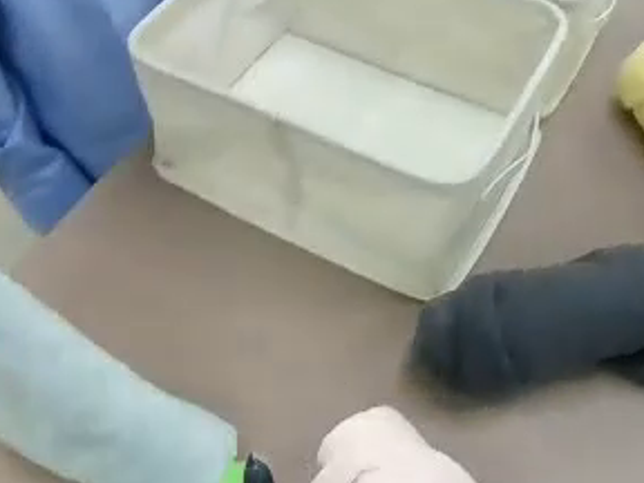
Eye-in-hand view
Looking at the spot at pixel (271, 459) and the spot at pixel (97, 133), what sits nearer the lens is the spot at pixel (271, 459).
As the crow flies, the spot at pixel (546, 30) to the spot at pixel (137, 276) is 37.7 cm.
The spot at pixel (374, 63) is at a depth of 74.9 cm.
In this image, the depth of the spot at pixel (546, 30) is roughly 61.4 cm.
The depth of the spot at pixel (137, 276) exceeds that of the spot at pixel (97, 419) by 15.9 cm.
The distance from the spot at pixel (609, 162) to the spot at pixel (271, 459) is 39.5 cm.
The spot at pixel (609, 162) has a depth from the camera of 68.9 cm.
